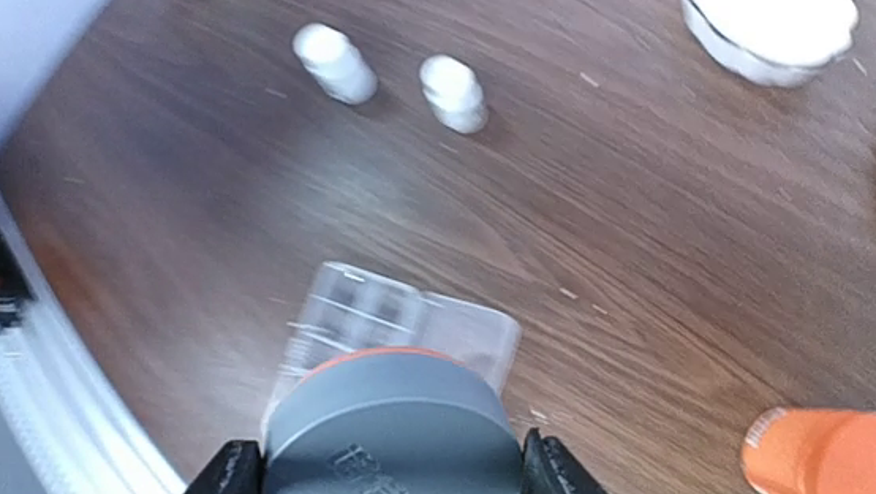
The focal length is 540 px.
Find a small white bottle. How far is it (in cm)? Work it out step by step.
Location: (324, 49)
Endpoints: (316, 78), (355, 48)
Apparent span = √((355 − 316)² + (78 − 48)²) = 49 px
True span ≈ 3.6 cm
Distance = focal length × true span / apparent span = 540 × 3.6 / 49 = 39.7 cm
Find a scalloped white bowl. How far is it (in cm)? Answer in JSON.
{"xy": [767, 5], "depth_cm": 32.1}
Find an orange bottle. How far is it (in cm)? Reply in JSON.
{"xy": [813, 461], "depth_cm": 15.6}
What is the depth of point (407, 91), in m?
0.403
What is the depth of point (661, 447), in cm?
25.7
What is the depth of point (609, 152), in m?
0.336
